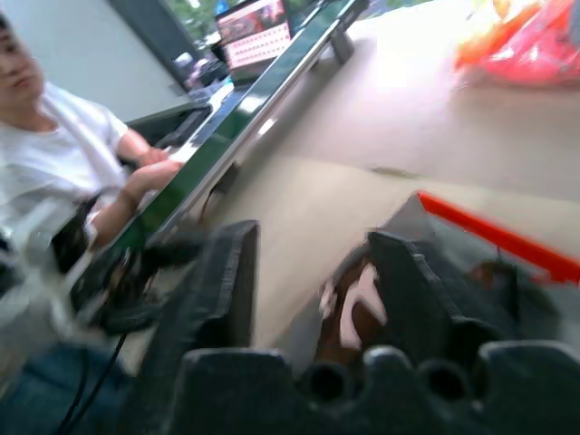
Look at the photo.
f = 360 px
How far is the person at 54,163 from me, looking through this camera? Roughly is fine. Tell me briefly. The distance from the camera to the person at 54,163 is 84 cm.
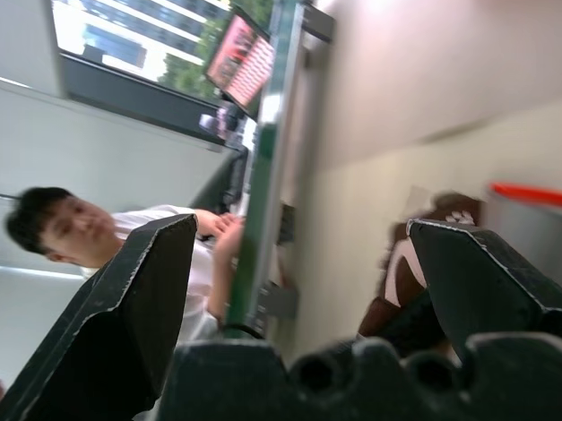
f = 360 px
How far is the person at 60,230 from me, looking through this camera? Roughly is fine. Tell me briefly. The distance from the camera to the person at 60,230 is 85 cm.
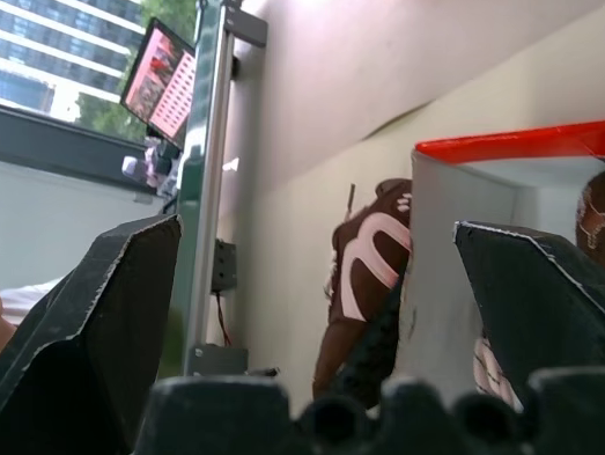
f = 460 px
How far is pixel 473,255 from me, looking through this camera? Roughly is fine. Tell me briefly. The distance from the camera to pixel 473,255 is 10 cm.
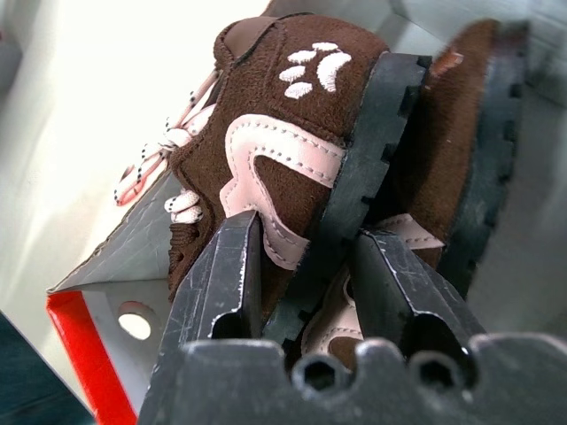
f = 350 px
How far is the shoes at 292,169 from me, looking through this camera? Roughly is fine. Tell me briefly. The distance from the camera to the shoes at 292,169 is 10 cm.
